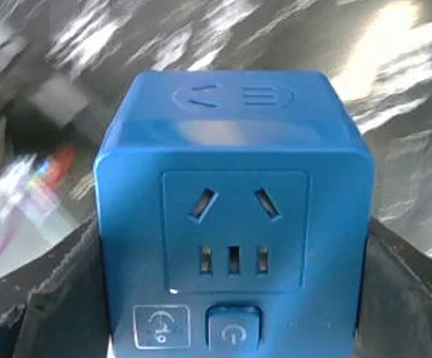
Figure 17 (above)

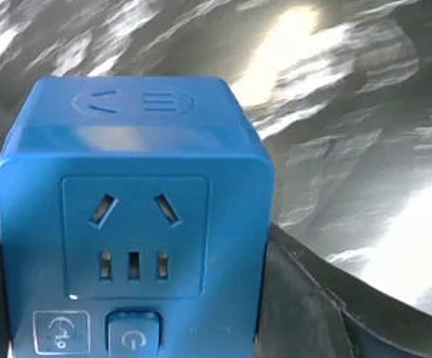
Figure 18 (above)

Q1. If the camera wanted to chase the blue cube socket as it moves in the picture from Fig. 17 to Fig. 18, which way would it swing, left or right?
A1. left

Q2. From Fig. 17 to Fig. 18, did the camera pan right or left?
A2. right

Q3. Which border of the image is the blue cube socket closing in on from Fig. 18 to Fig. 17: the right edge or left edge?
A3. right edge

